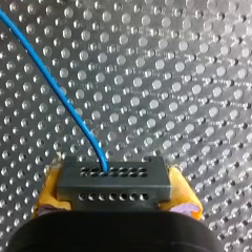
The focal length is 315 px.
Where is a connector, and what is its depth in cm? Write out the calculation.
Pixel: (113, 184)
Edges: (57, 183), (169, 183)
Apparent size = 169 - 57 = 112 px
True size: about 4.3 cm
Distance = focal length * true size / apparent size = 315 * 4.3 / 112 = 12.1 cm
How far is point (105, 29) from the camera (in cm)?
32.4
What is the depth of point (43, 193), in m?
0.127
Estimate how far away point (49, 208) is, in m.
0.121
